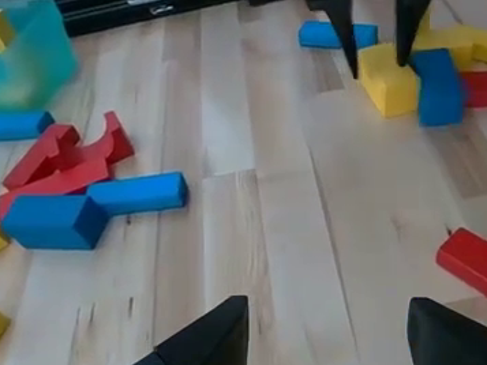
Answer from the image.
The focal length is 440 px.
Judging by the image, how wide do you think the blue block located at (49, 222) is?
about 39 millimetres
